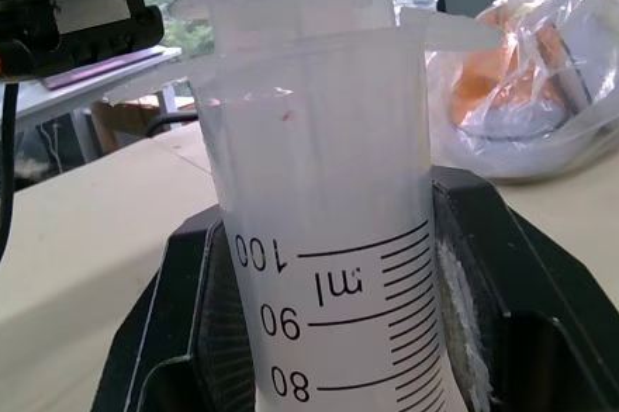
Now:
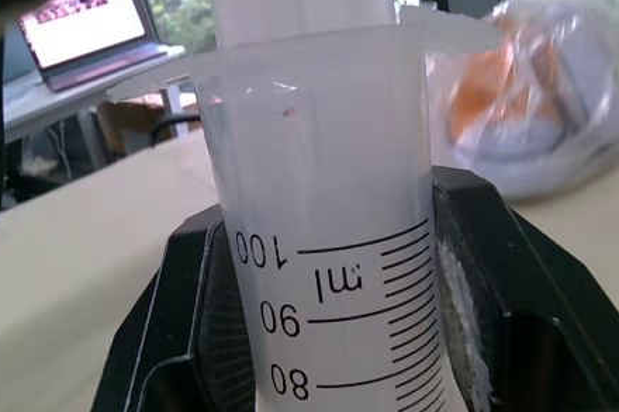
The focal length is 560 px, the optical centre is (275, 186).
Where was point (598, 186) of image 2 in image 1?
[601, 169]
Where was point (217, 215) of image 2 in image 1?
on the gripper
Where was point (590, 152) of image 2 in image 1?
[593, 133]
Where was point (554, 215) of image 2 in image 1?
[558, 197]
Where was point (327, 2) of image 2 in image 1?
moved
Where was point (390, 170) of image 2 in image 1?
moved
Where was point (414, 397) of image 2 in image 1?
moved
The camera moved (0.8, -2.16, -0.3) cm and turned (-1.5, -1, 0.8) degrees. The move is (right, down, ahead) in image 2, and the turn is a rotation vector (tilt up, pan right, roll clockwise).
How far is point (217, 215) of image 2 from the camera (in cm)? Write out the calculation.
Match in image 1: it moves with the camera, so can't triangulate
Depth by eye ≈ 8.8 cm
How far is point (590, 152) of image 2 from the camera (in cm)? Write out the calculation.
Match in image 1: (593, 133)
Lens distortion: small
With the camera's turn undone = (593, 133) rotated by (1.5, 1, -0.8) degrees = (606, 113)
Shift in y = 113 - 152 = -39 px
Pixels from centre = 113 - 186 = -73 px
Depth = (focal length × move down - pixels from centre × move ahead) / shift = (560 × (-2.16) - (-73) × (-0.3)) / (-39) = (-1209.6 - 21.9) / (-39) = -1231.5 / (-39) = 31.6 cm
